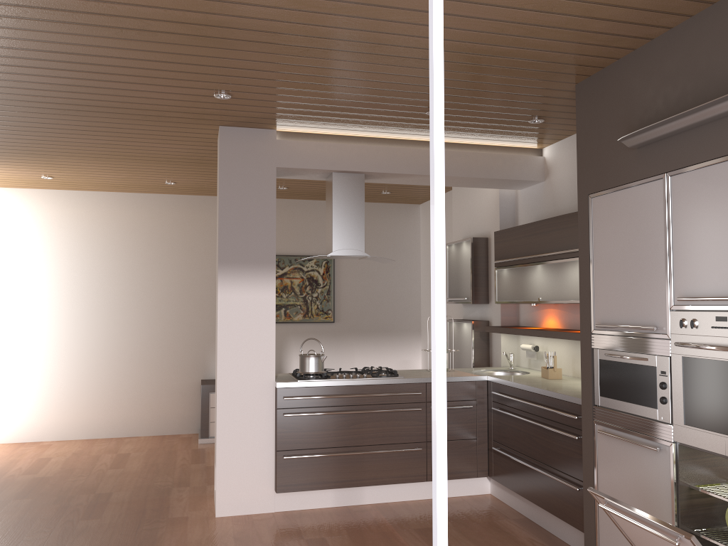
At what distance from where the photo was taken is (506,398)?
4.47m

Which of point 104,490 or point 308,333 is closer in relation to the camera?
point 104,490

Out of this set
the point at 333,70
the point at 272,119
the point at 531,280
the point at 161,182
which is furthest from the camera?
the point at 161,182

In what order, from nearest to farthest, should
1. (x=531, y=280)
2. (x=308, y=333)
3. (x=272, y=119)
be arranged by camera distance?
(x=272, y=119)
(x=531, y=280)
(x=308, y=333)

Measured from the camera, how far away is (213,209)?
7.27 metres

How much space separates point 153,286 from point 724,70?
235 inches

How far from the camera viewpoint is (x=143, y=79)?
3.52 m

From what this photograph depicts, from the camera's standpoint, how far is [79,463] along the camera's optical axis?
227 inches

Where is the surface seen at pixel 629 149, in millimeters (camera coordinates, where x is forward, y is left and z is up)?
(3155, -1329, 617)

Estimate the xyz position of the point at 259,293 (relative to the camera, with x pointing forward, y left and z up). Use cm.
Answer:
(444, 74, -14)

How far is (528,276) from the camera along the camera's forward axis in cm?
469

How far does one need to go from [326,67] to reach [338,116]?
86cm

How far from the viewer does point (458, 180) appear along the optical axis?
16.5ft

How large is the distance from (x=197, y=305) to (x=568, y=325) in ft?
13.8

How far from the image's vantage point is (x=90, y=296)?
689cm

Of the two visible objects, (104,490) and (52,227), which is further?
(52,227)

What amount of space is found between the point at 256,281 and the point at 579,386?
2299 mm

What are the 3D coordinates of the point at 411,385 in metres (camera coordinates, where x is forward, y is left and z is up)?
(4.61, -0.35, -0.82)

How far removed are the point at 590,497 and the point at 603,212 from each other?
155 centimetres

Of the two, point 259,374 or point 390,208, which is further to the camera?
point 390,208

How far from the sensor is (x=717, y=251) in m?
2.62

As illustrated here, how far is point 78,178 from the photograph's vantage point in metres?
6.23

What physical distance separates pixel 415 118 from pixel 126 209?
13.4 ft
